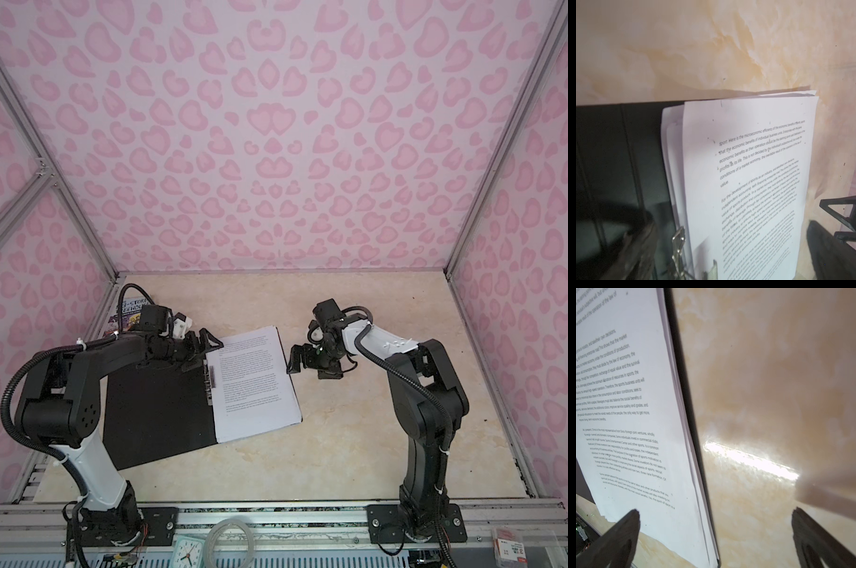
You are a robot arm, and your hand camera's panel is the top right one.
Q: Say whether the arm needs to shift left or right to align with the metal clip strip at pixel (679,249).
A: left
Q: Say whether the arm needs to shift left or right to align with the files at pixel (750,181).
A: right
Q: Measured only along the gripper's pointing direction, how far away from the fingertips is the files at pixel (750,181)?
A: 2.3 inches
